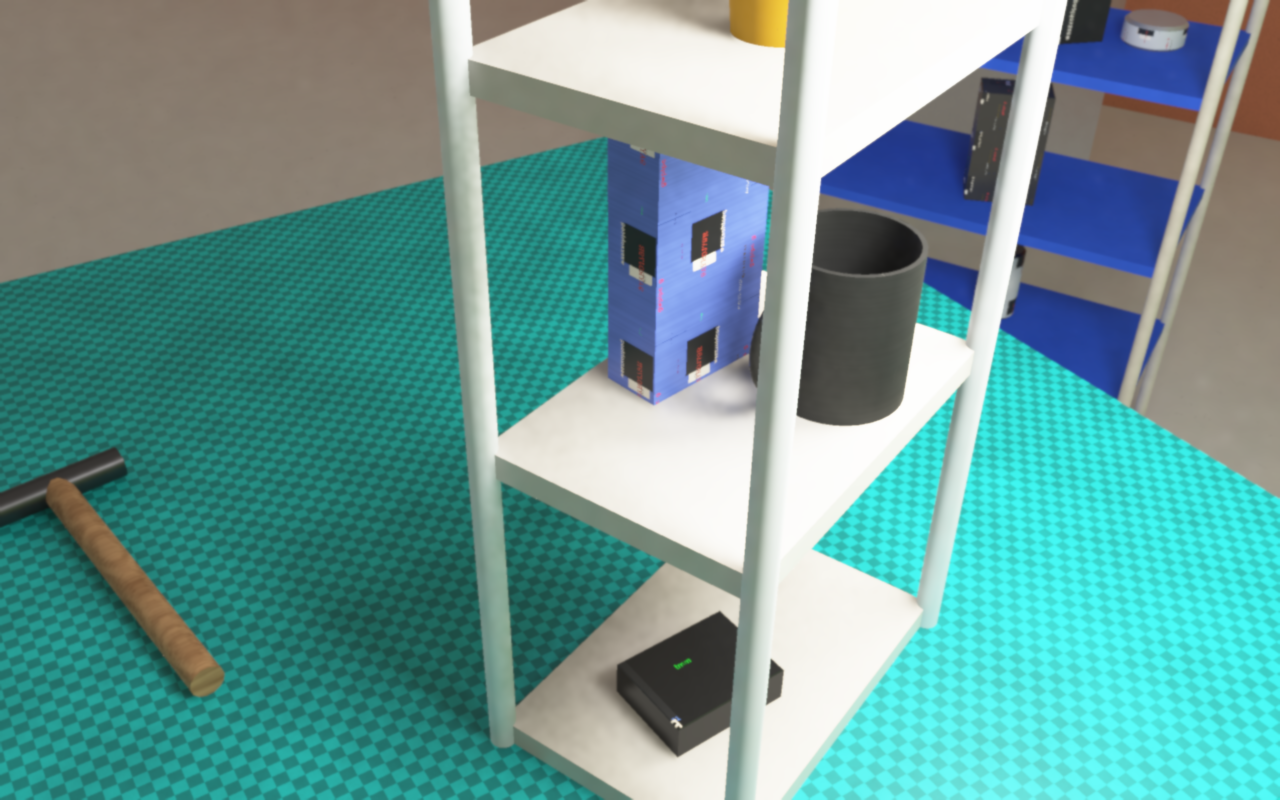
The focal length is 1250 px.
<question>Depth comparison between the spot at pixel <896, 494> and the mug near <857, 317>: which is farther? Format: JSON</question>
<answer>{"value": "spot at pixel <896, 494>"}</answer>
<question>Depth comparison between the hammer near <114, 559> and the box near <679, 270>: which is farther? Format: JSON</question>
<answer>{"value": "hammer"}</answer>
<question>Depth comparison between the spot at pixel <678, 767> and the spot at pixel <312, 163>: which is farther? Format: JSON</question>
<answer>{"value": "spot at pixel <312, 163>"}</answer>
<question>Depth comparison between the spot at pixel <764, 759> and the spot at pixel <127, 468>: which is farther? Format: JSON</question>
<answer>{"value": "spot at pixel <127, 468>"}</answer>
